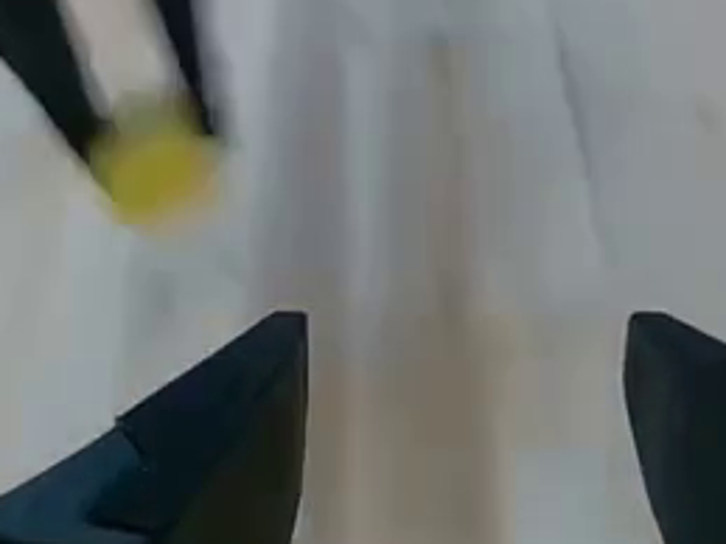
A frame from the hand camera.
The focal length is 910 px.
If I'm looking through this camera, how far away is point (323, 536)? A rough figure will do.
About 11 in
Find the real distance, not the image one, between point (172, 405) and point (332, 110). A rough figure will do.
About 12 in
Quick one: depth of point (461, 46)? A rough figure will do.
About 15 in
Order point (447, 500) and point (172, 405) by distance to the camera: which is closest?
Point (172, 405)
Which one's nearer, point (147, 464) or point (570, 410)?
Point (147, 464)
Camera distance of point (332, 110)? A rough figure will do.
About 15 in
Tell me the distance between point (447, 500) and point (147, 464). A rough figure will do.
About 8 in
